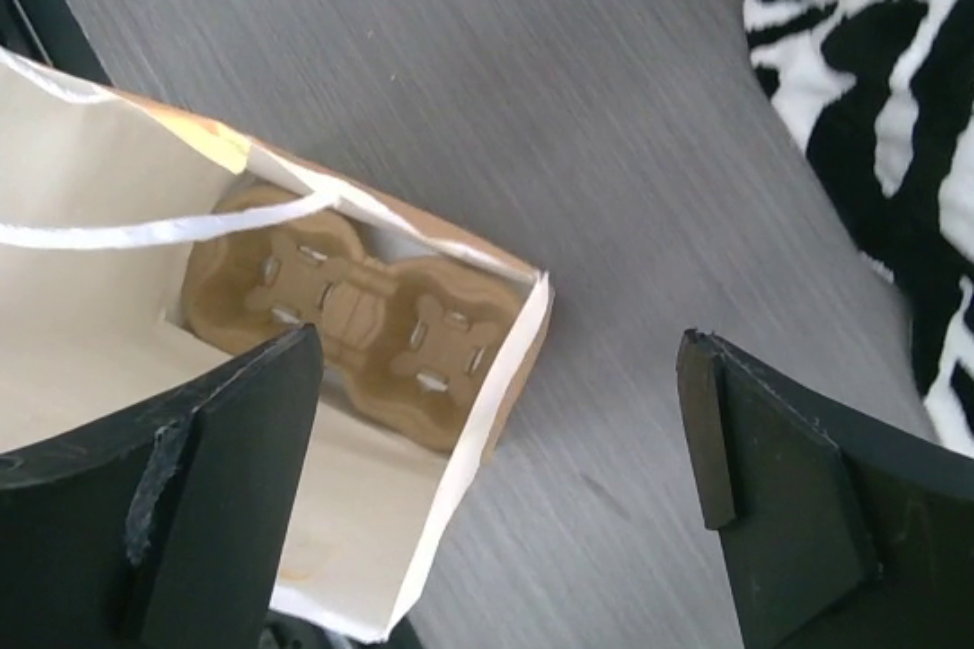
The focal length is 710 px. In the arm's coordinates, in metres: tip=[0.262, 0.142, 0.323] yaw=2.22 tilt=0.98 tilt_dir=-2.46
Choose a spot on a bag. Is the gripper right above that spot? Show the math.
Bag: at (85, 328)
Where the gripper would land: (511, 347)
Error right in the picture ~ -0.221 m
Error up in the picture ~ 0.006 m
Picture right, in the arm's axes = (cos(yaw), sin(yaw)) = (cos(2.22), sin(2.22)) = (-0.605, 0.797)
Picture up, in the arm's axes = (-sin(yaw), cos(yaw)) = (-0.797, -0.605)
Move = error right * picture right + error up * picture up = -0.221 * (-0.605, 0.797) + 0.006 * (-0.797, -0.605) = (0.129, -0.180) m
New position = tip + move = (0.262, 0.142) + (0.129, -0.180) = (0.391, -0.038) m
Distance to move = sqrt(0.129**2 + (-0.180)**2) = 0.221 m
Lined up (within 0.02 m)? 0.221 >= 0.02, so no
